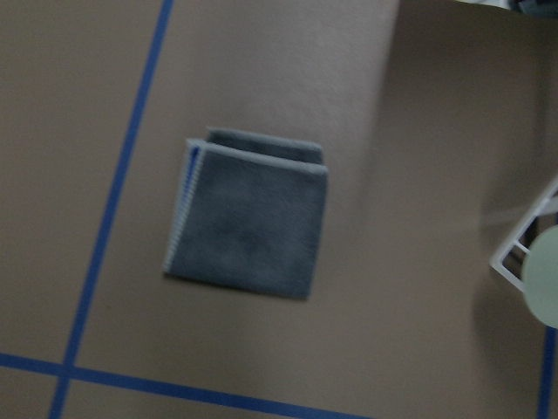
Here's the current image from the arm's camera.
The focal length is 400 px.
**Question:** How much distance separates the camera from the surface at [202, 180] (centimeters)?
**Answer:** 34.6

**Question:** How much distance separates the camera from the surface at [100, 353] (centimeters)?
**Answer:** 33.6

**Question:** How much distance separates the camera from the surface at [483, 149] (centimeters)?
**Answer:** 37.3

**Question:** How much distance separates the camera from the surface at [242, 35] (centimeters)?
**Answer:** 38.0

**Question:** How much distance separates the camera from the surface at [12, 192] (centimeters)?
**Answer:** 35.1

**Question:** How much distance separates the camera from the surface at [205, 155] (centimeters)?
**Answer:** 34.6

